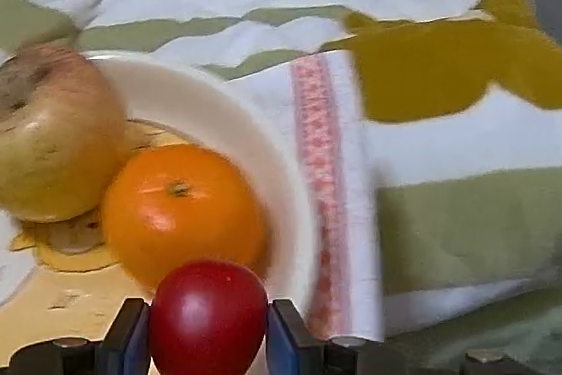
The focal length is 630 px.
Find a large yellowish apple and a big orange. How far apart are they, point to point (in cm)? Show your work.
Large yellowish apple: pixel (42, 131), depth ≈ 22.4 cm
Big orange: pixel (178, 203), depth ≈ 21.6 cm
Offset in the image plane ≈ 5.6 cm
Depth offset = 22.4 - 21.6 = 0.8 cm
Straight-line distance = sqrt(offset in the image plane^2 + depth offset^2) = sqrt(5.6^2 + 0.8^2) = 5.7 cm
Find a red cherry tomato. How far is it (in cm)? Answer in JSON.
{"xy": [206, 322], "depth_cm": 12.9}
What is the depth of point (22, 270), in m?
0.254
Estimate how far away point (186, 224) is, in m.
0.214
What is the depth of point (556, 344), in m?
0.460
